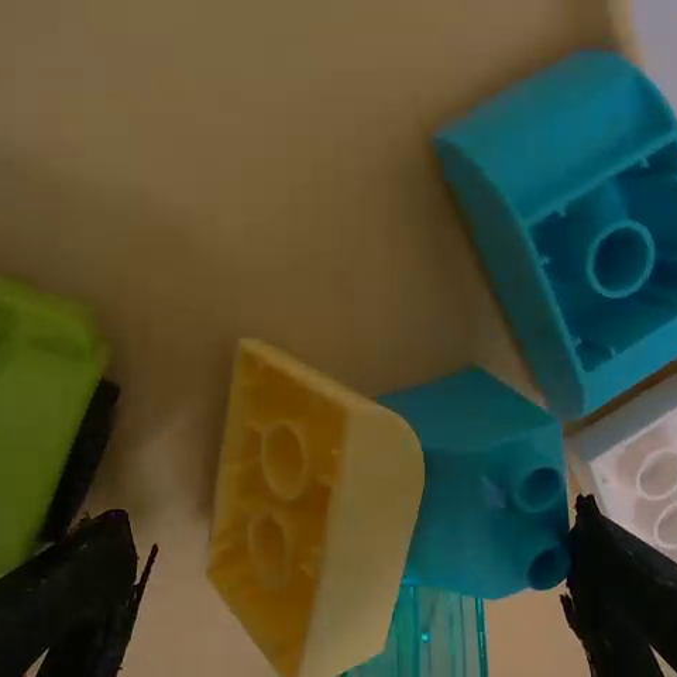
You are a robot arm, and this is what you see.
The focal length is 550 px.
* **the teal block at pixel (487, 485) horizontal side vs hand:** Right.
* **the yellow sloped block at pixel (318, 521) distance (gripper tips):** 0.017 m.
